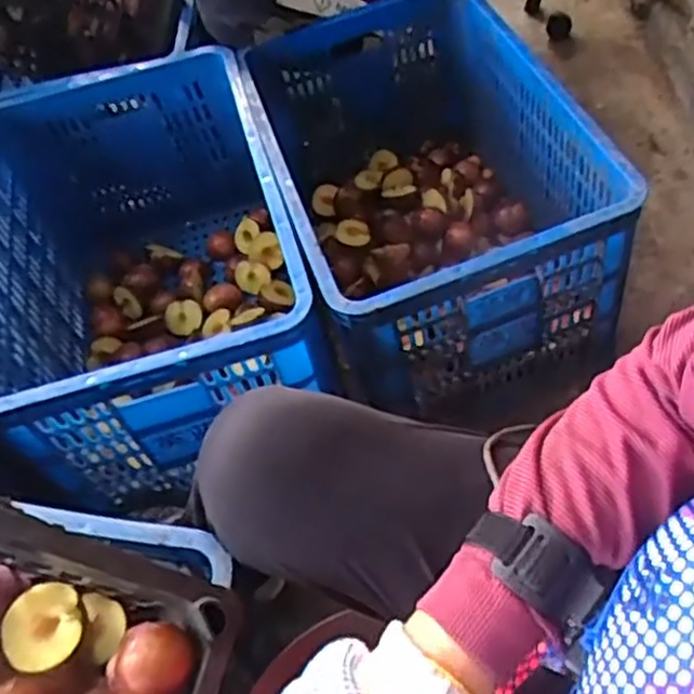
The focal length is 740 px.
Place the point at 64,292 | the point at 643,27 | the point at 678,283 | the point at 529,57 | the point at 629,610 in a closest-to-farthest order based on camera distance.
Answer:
the point at 629,610
the point at 529,57
the point at 678,283
the point at 64,292
the point at 643,27

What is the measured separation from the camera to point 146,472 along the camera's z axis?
94.3cm

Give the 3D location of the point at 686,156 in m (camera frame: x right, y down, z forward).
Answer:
(0.579, -0.324, 1.189)

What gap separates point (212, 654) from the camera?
56.4 cm

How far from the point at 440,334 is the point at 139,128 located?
0.62 meters

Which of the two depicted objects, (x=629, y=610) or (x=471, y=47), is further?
(x=471, y=47)

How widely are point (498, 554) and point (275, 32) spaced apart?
2.969 ft

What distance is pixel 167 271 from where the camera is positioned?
1.24 m

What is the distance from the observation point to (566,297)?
0.87 metres

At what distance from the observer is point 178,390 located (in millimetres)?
811

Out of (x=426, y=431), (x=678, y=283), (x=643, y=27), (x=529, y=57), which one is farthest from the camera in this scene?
(x=643, y=27)

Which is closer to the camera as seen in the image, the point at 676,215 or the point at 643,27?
the point at 676,215

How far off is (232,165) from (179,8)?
0.26m

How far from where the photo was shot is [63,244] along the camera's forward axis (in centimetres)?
119.1

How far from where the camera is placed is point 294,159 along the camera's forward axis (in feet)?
4.11

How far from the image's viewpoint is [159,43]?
1143 mm

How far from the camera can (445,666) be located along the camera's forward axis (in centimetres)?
34.8

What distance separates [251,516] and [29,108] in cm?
83.6

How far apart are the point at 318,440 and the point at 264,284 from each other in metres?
0.67

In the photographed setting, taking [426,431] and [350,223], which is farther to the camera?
[350,223]

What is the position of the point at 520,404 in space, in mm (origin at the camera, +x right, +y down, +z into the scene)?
(241, 79, 1014)

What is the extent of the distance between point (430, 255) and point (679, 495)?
30.63 inches

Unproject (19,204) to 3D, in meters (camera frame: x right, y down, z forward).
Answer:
(-0.475, -0.210, 1.112)
